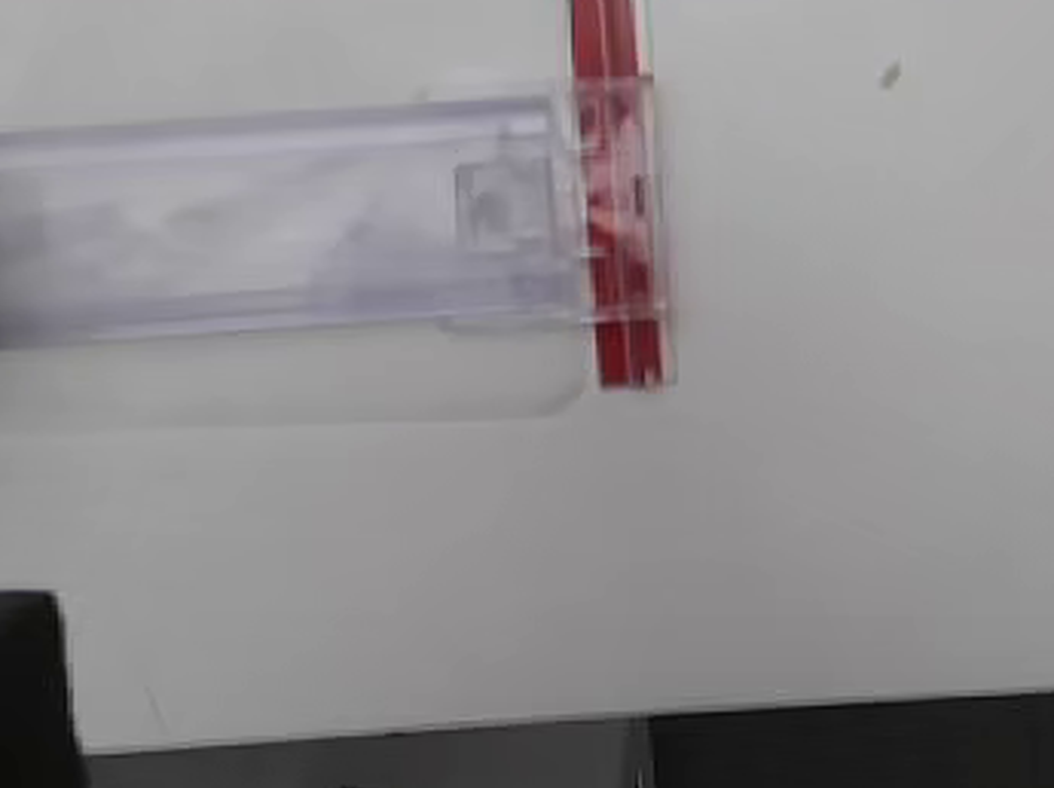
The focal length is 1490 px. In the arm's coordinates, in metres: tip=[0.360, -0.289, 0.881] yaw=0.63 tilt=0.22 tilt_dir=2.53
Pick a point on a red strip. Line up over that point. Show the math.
Red strip: at (624, 276)
Going straight down, the gripper lands at: (636, 375)
Error right in the image ≈ -0.002 m
Error up in the image ≈ 0.016 m
Image right, in the arm's axes = (cos(yaw), sin(yaw)) = (cos(0.63), sin(0.63)) = (0.808, 0.589)
Image up, in the arm's axes = (-sin(yaw), cos(yaw)) = (-0.589, 0.808)
Move = error right × image right + error up × image up = -0.002 × (0.808, 0.589) + 0.016 × (-0.589, 0.808) = (-0.011, 0.012) m
New position = tip + move = (0.360, -0.289) + (-0.011, 0.012) = (0.349, -0.277) m
Distance to move = √((-0.011)² + 0.012²) = 0.016 m
Already lined up (within 0.02 m)? 0.016 < 0.02, so yes
